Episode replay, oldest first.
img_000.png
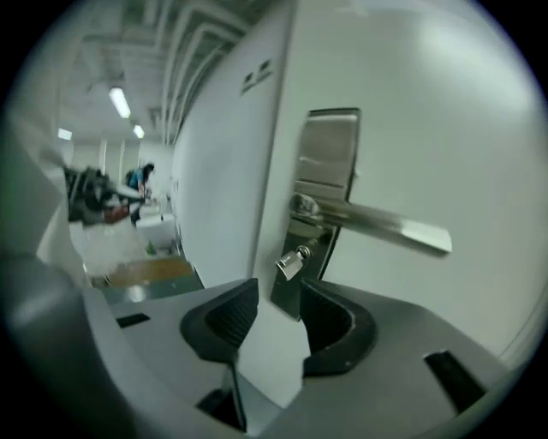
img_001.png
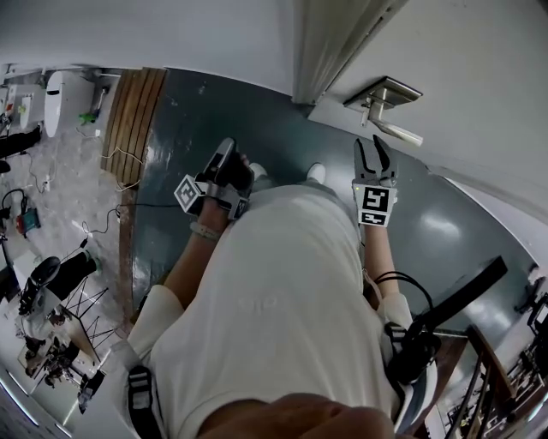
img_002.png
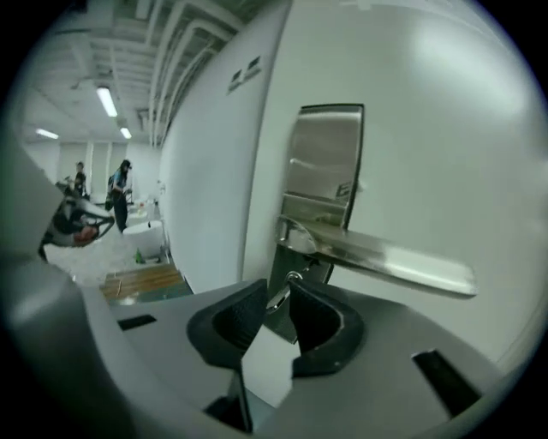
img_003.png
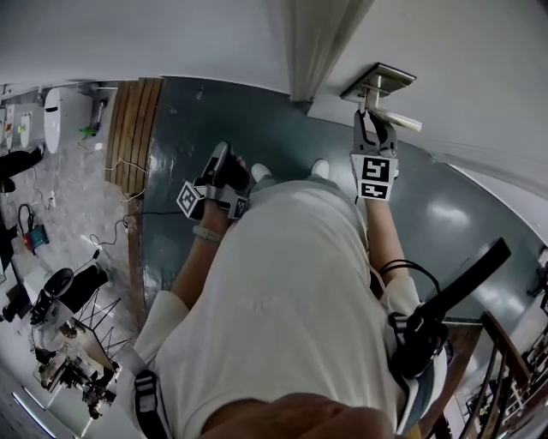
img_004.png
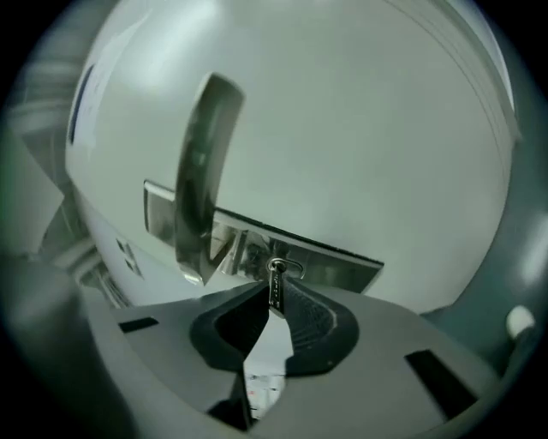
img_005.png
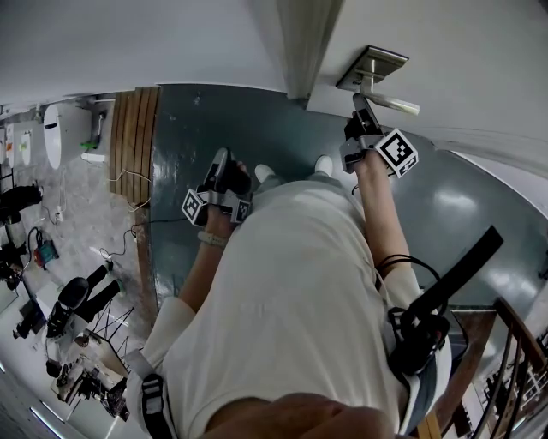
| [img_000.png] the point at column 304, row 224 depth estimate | 19 centimeters. |
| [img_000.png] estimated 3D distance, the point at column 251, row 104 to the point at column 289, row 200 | 58 centimeters. |
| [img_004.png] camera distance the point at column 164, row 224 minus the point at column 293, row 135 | 4 centimeters. |
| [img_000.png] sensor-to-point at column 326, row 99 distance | 16 centimeters. |
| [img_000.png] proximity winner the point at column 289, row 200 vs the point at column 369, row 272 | The point at column 369, row 272. |
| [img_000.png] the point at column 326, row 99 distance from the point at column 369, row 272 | 27 centimeters. |
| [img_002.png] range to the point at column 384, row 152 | 10 centimeters. |
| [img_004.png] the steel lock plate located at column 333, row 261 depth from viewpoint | 14 centimeters. |
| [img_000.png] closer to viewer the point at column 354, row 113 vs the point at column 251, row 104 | The point at column 354, row 113. |
